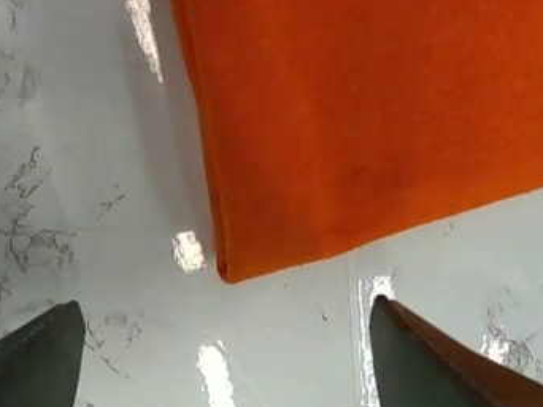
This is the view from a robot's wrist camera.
Prompt: what depth is the point at column 270, row 159 at
A. 42.7 cm
B. 25.8 cm
C. 70.6 cm
D. 15.6 cm
Response: D

Prompt: what is distance of the point at column 269, row 232 to the camera
A. 53.4 cm
B. 9.1 cm
C. 29.6 cm
D. 16.5 cm
Response: D

Prompt: Let me know whether the point at column 10, row 251 is farther from the camera than 7.1 cm.
A. No
B. Yes
Response: B

Prompt: I want to know how far the point at column 518, row 256 is from the camera.
A. 38.9 cm
B. 22.4 cm
Response: B

Prompt: Checking: how far is the point at column 270, row 159 from the point at column 269, row 232 in centimeters?
Response: 2.0 cm

Prompt: Depth order question: does the point at column 361, row 169 come after the point at column 443, row 234 going away from the camera?
A. No
B. Yes
Response: A

Prompt: How far does the camera sit from the point at column 432, row 283?
A. 13.2 cm
B. 21.0 cm
Response: B

